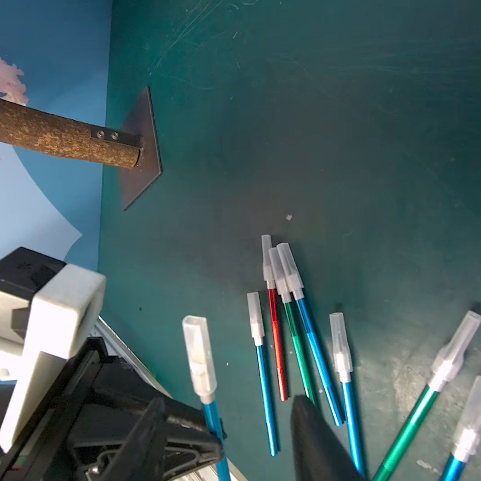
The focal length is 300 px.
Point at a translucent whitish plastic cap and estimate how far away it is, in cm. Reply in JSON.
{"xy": [449, 358], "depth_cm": 18.0}
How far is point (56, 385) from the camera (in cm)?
16.1
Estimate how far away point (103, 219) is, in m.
0.618
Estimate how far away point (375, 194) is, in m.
0.218
